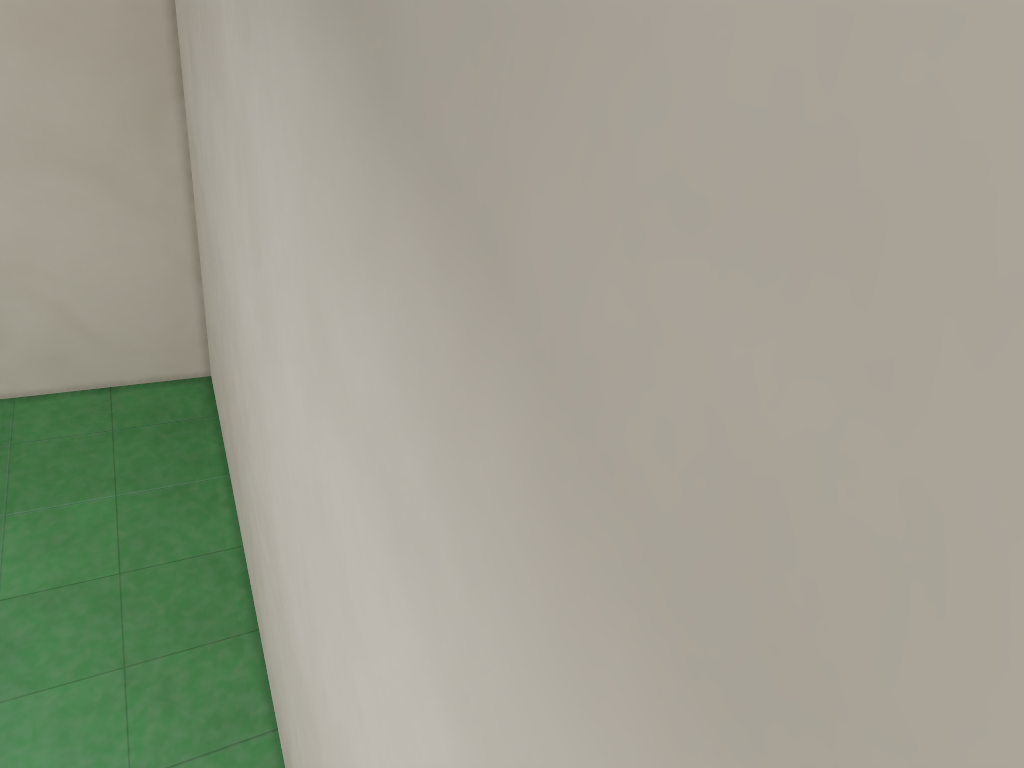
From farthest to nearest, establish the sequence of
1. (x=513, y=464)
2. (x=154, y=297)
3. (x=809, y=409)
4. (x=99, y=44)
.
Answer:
1. (x=154, y=297)
2. (x=99, y=44)
3. (x=513, y=464)
4. (x=809, y=409)

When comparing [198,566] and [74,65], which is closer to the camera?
[74,65]

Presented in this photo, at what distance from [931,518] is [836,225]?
6.7 cm

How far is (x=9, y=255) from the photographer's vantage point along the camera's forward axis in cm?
227.3

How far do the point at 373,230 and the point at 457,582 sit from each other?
0.817ft

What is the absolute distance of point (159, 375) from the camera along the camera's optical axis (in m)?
2.876

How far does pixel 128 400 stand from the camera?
9.136ft

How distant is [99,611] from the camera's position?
2.142m

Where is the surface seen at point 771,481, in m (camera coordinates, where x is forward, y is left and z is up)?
(0.173, -0.069, -0.026)

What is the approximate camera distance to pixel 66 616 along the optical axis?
210.8 cm

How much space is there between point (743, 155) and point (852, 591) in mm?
112

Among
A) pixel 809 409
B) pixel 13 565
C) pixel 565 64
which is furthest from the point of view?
pixel 13 565

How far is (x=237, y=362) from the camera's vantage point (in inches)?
64.00

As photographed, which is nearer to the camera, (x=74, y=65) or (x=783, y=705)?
(x=783, y=705)

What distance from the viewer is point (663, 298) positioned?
0.662ft

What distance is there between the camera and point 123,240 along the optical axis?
240.0cm

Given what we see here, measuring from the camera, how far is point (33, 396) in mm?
2686

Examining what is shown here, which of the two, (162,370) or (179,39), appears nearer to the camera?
(179,39)

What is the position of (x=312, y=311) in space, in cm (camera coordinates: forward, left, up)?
(69.6, 21.4, 7.8)

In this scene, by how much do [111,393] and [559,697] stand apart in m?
3.043

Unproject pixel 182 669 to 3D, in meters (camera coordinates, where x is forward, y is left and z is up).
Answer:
(2.075, 1.054, -0.913)

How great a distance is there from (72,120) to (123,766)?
1.969 meters

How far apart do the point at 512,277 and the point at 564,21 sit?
0.332ft
